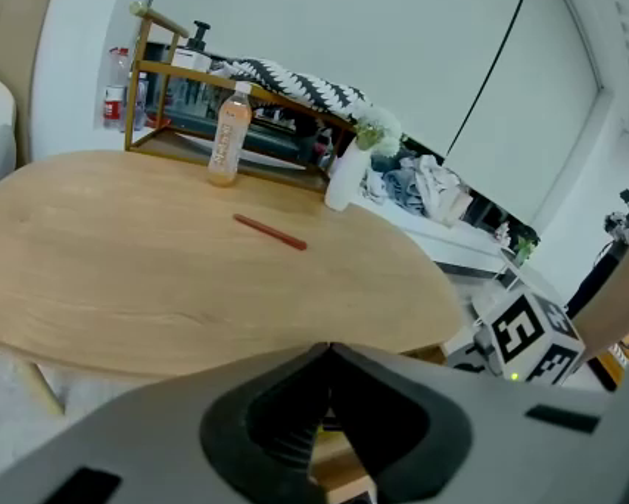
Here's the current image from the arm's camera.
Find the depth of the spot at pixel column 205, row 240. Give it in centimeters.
32.3 cm.
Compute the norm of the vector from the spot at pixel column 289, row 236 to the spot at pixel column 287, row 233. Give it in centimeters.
2.0 cm.
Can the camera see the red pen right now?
Yes.
